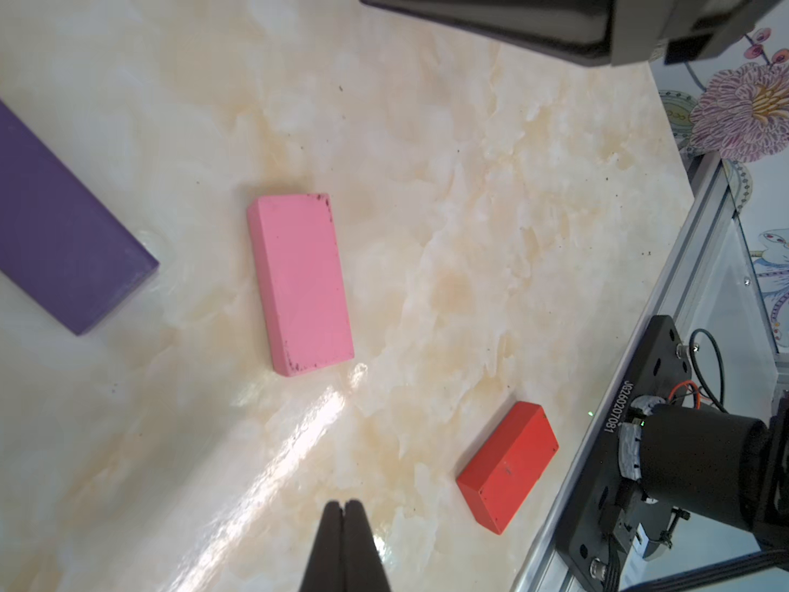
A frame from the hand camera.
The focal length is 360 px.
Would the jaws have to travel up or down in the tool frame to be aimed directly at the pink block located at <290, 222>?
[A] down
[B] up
B

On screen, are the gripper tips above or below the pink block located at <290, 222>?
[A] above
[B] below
B

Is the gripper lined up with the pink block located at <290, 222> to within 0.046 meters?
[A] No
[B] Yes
A

